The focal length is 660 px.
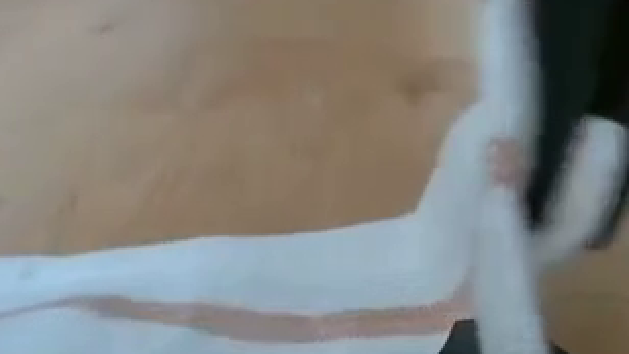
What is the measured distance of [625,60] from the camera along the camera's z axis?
0.303 ft

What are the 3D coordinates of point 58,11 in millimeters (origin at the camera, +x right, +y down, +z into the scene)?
(-100, -65, 294)

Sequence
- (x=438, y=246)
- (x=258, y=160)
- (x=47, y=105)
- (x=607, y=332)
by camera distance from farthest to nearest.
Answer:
1. (x=47, y=105)
2. (x=258, y=160)
3. (x=438, y=246)
4. (x=607, y=332)

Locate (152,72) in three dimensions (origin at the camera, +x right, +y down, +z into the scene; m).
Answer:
(-0.055, -0.035, 0.249)

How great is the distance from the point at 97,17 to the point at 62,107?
60 millimetres

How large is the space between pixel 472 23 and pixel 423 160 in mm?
77

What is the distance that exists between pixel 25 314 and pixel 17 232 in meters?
0.036

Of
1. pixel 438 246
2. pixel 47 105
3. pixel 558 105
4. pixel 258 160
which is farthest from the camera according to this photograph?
pixel 47 105

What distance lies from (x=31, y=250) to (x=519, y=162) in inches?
5.68

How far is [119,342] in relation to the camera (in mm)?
156

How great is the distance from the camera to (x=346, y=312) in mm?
152

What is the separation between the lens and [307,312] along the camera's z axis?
0.154 meters

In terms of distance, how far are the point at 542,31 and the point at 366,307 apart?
0.260 feet

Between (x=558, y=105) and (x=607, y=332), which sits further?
(x=607, y=332)

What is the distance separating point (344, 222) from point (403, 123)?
0.044 meters

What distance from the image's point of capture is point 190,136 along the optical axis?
0.218 meters

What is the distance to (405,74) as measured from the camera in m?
0.225

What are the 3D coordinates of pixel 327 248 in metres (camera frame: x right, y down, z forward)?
(0.004, 0.018, 0.167)

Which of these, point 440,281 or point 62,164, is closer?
point 440,281

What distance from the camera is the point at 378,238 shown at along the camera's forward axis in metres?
0.166

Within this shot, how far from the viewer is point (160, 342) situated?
15.5 cm

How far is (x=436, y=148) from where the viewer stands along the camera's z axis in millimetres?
194

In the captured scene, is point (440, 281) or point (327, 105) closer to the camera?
point (440, 281)
